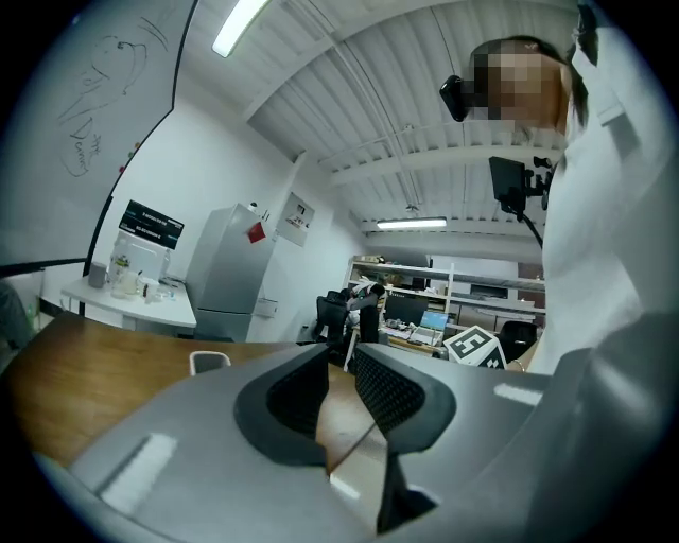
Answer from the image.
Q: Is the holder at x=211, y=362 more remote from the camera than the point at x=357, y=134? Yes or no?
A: No.
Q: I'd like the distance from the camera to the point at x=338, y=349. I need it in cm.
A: 216.1
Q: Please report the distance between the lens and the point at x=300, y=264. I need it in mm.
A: 2226
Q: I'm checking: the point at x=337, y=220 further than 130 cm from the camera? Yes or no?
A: Yes.
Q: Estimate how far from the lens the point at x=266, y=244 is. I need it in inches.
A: 54.9
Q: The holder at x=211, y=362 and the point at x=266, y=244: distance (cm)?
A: 124.2
